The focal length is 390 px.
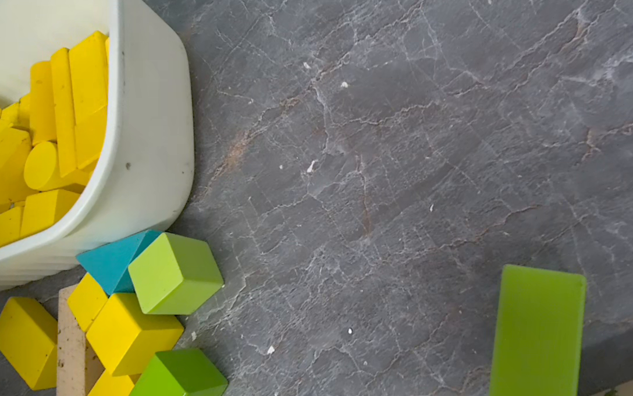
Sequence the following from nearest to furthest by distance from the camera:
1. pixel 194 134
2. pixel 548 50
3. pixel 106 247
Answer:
pixel 548 50 → pixel 106 247 → pixel 194 134

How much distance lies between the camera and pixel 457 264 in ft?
0.57

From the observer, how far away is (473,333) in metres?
0.16

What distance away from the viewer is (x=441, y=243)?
0.591 ft

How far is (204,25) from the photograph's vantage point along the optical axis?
11.69 inches

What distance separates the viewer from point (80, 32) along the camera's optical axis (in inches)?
12.60

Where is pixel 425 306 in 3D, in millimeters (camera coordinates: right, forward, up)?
(52, 176, -48)

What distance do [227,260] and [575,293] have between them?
183mm

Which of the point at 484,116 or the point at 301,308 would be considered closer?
the point at 484,116

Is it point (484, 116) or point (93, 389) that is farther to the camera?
point (93, 389)

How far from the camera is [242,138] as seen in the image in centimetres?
25.6

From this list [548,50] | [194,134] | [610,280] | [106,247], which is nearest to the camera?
[610,280]

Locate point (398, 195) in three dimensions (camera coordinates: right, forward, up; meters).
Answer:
(0.043, 0.196, 0.001)

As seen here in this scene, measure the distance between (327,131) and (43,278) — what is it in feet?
0.78

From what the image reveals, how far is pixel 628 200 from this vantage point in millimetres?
146

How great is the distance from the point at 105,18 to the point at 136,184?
0.480 feet

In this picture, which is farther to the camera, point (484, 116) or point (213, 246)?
point (213, 246)

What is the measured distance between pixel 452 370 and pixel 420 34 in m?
0.16

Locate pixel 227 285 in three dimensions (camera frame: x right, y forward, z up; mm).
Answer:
(-49, 235, -48)

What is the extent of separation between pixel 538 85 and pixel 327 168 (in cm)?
11.4

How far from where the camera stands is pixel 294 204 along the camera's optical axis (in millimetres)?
226

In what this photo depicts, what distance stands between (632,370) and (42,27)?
39.9cm

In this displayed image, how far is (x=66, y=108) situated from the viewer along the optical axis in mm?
291
